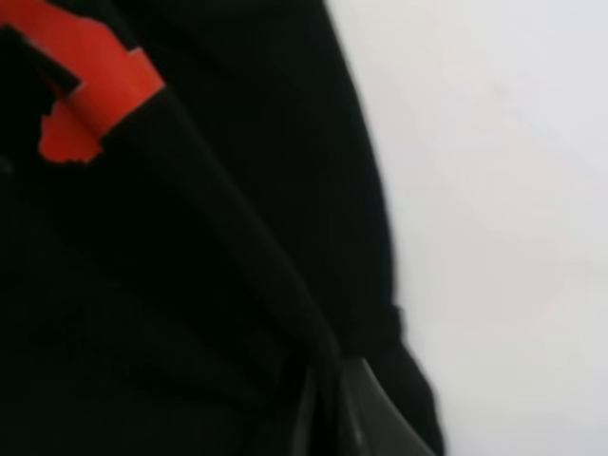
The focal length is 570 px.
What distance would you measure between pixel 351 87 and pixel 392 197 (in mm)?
37

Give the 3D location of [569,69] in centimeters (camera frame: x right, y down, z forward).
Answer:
(9.1, -5.5, 19.6)

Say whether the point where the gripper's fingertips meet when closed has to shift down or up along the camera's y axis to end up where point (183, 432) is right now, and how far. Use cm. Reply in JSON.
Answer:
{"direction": "down", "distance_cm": 2.7}

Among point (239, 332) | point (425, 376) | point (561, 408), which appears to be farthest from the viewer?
point (425, 376)

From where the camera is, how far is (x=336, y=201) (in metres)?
0.169

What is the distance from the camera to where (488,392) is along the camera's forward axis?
20.6 cm

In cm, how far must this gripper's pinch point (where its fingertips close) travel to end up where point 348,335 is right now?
6.0

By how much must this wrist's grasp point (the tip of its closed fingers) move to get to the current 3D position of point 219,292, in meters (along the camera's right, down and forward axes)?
(-0.028, -0.014, 0.040)

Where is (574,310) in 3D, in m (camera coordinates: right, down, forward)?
(0.100, 0.029, 0.213)

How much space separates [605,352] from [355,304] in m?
0.111

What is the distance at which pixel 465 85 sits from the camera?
18.5 centimetres

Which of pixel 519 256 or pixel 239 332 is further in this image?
pixel 519 256

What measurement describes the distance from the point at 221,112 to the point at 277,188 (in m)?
0.026

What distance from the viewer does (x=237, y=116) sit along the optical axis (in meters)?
0.158

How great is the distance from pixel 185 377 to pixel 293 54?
0.096 meters

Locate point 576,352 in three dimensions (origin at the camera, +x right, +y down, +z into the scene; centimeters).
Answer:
(10.2, 4.5, 21.6)

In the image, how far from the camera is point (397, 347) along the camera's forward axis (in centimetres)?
18.5

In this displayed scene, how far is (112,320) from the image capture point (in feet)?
0.515

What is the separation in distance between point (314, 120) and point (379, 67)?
29 millimetres

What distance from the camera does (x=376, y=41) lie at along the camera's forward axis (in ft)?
0.570

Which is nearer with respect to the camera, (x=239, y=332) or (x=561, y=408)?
(x=561, y=408)

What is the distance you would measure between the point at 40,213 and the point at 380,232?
0.095 metres

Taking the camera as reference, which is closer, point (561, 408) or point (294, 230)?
point (561, 408)

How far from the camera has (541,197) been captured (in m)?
0.201

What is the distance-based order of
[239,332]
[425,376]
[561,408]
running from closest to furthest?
[561,408]
[239,332]
[425,376]

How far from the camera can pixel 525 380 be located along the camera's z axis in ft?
0.692

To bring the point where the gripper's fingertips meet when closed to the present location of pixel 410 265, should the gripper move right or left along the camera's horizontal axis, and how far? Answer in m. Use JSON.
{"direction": "right", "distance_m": 0.031}
